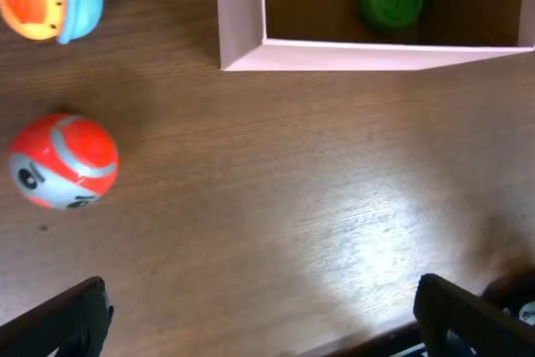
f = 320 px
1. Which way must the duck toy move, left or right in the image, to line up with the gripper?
right
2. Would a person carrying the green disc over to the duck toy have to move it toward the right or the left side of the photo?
left
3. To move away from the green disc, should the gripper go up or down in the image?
down
